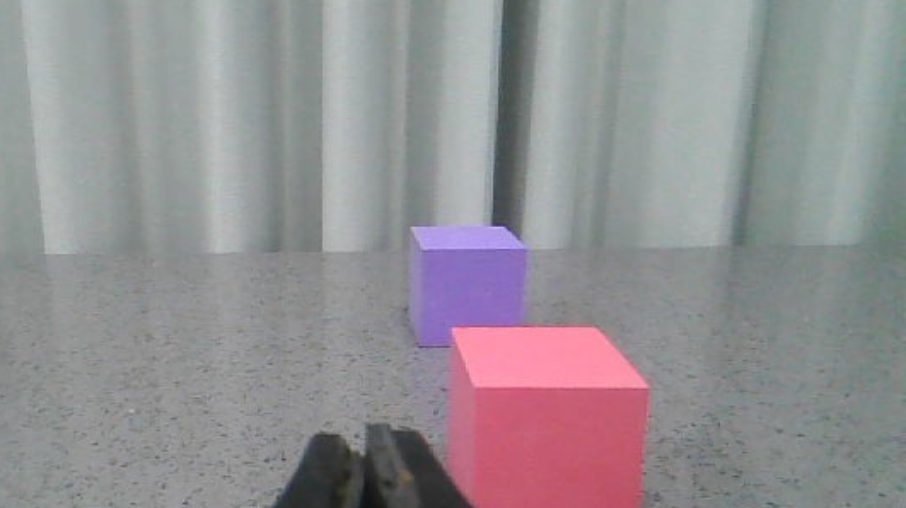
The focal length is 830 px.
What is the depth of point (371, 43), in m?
0.674
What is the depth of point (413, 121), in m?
0.713
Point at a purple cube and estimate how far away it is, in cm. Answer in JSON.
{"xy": [468, 271], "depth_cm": 48.1}
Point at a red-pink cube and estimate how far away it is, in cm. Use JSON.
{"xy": [548, 425], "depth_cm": 28.9}
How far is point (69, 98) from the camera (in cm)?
67.2
